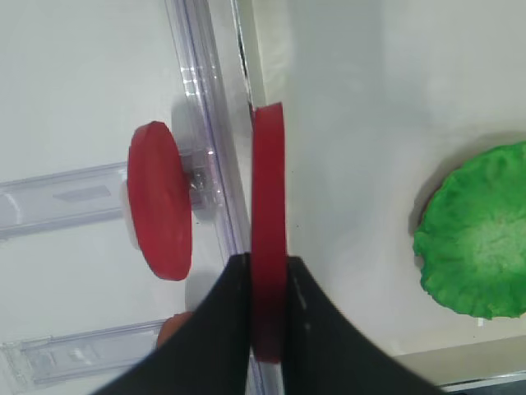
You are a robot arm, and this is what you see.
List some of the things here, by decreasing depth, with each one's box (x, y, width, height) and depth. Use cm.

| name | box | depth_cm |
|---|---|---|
| clear plastic organizer | [0, 0, 251, 395] | 27.4 |
| green round object | [413, 142, 113, 176] | 24.6 |
| white tray | [254, 0, 272, 384] | 23.6 |
| red flat object | [127, 122, 65, 159] | 18.2 |
| red flat object | [251, 104, 36, 259] | 9.5 |

